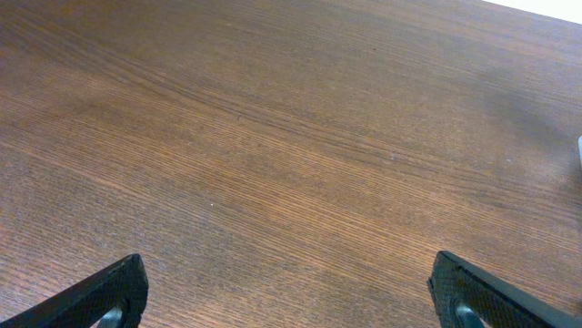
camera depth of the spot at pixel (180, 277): 7.6in
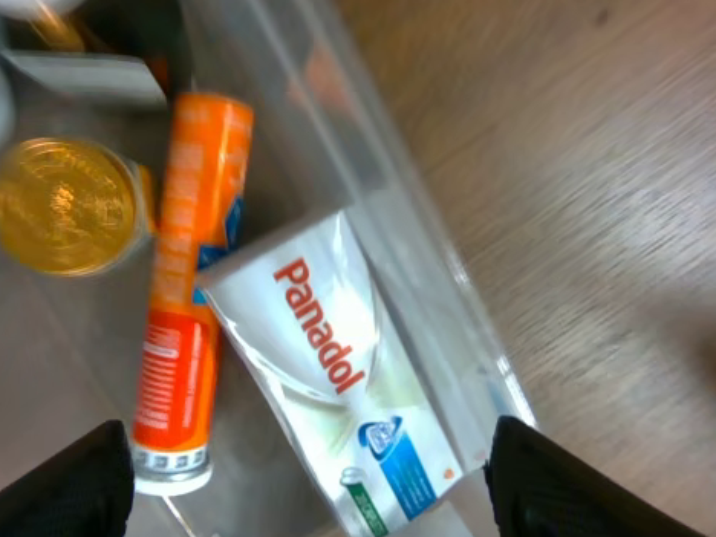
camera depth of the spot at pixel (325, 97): 8.0in
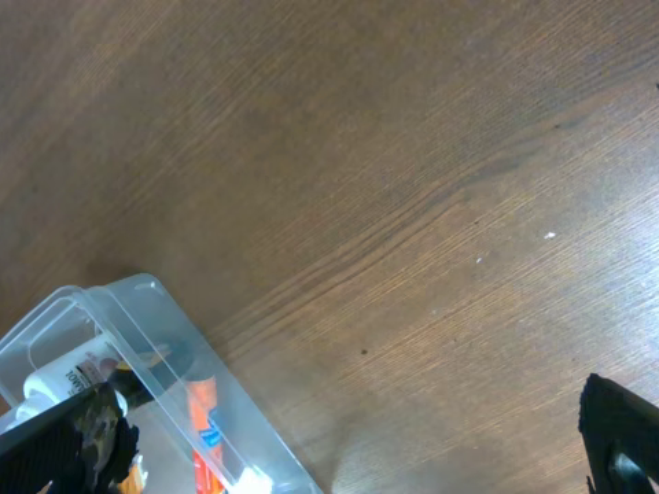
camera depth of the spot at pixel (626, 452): 2.9in
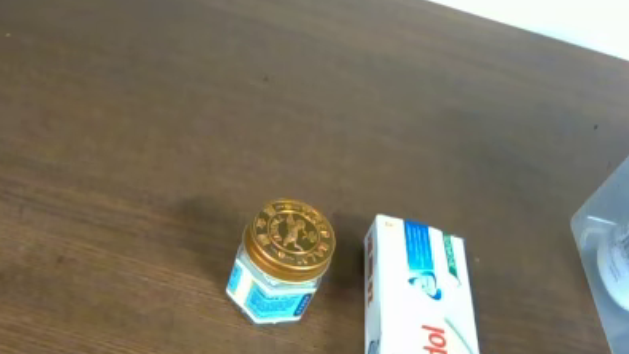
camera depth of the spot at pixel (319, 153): 13.9in
